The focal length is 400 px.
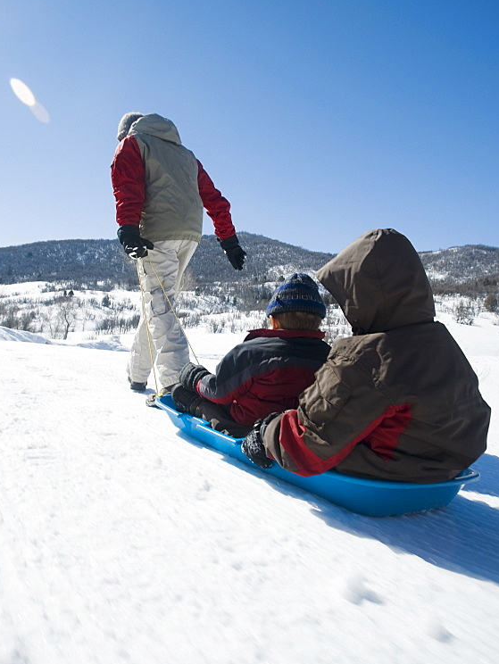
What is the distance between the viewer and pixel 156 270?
9.96 feet

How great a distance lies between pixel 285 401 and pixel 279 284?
23.6 inches

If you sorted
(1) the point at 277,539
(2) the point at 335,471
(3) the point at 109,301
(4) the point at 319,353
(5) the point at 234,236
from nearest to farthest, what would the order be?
(1) the point at 277,539, (2) the point at 335,471, (4) the point at 319,353, (5) the point at 234,236, (3) the point at 109,301

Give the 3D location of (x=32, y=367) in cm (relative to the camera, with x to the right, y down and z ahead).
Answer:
(-180, 29, 335)

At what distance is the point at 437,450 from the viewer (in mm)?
1374

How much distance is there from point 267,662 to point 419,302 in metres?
1.03

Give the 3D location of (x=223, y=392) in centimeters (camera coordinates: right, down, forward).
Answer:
(-12, 28, 196)

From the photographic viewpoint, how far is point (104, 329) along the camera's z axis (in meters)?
47.0

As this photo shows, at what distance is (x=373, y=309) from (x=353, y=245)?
0.76ft

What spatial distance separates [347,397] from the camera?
4.26ft

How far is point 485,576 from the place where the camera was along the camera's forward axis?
1149 mm

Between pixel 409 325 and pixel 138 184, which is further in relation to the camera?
pixel 138 184

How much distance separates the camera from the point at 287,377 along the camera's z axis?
1.81 m

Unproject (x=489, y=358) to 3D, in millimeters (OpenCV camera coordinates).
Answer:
(4232, 442, 7322)

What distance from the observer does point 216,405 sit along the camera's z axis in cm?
210

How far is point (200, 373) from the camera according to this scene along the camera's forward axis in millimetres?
2248

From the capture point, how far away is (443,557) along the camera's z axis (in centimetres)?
123

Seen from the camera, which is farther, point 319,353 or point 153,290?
point 153,290

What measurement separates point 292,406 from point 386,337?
696 mm

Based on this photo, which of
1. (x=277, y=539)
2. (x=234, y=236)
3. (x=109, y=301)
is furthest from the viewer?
(x=109, y=301)

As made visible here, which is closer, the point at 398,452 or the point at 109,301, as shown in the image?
the point at 398,452

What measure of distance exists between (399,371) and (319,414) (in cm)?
29

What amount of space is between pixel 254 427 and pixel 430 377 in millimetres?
754
